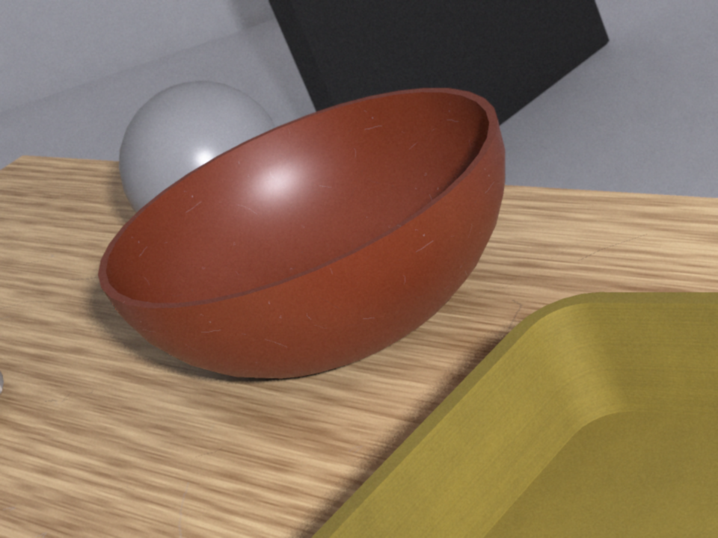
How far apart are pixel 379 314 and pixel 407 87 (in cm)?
189.5

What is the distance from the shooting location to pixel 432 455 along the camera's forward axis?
533 mm

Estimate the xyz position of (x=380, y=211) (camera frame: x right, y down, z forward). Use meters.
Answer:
(0.008, -0.021, 0.747)

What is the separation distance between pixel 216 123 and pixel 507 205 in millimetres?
122

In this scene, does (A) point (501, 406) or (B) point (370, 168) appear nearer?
(A) point (501, 406)

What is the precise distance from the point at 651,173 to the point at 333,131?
5.240ft

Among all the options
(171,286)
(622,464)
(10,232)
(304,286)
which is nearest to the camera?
(622,464)

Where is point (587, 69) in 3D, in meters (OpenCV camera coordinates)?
(0.303, -0.265, 2.685)

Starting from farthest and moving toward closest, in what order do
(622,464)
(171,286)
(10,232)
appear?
(10,232) → (171,286) → (622,464)

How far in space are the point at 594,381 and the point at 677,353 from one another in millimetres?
32

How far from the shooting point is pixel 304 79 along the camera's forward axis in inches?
96.98

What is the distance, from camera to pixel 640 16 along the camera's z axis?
2.789 metres

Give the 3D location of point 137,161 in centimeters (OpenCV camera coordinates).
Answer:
(-8.7, -4.2, 79.2)

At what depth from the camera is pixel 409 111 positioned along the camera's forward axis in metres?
0.737

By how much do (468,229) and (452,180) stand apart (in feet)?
0.265

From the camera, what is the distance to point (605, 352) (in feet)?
1.868

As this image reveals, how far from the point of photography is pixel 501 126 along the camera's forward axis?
2623 mm

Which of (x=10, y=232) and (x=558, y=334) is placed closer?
(x=558, y=334)

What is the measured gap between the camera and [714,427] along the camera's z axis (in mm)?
552

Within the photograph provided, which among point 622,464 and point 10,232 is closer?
point 622,464

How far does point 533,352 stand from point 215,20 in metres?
2.982

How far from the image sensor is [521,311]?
0.666 m

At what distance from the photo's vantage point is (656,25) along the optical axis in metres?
2.732
